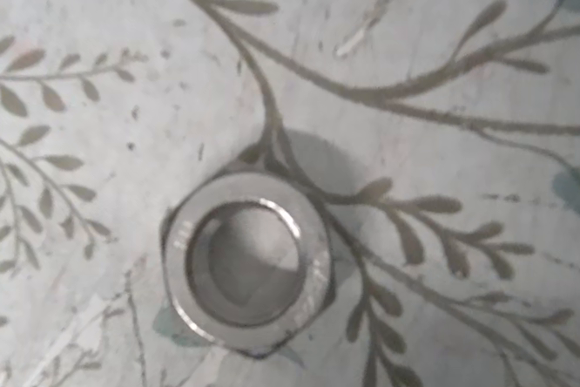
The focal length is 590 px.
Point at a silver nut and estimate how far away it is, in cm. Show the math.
Pixel: (252, 321)
Edges: (180, 316), (314, 205)
Size in pixels = √((314 - 180)² + (316 - 205)²) = 174 px
Actual size ≈ 2.4 cm
Distance = focal length × actual size / size in pixels = 590 × 2.4 / 174 = 8.1 cm
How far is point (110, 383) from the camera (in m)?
0.095
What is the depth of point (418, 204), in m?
0.093
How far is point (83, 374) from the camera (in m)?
0.095
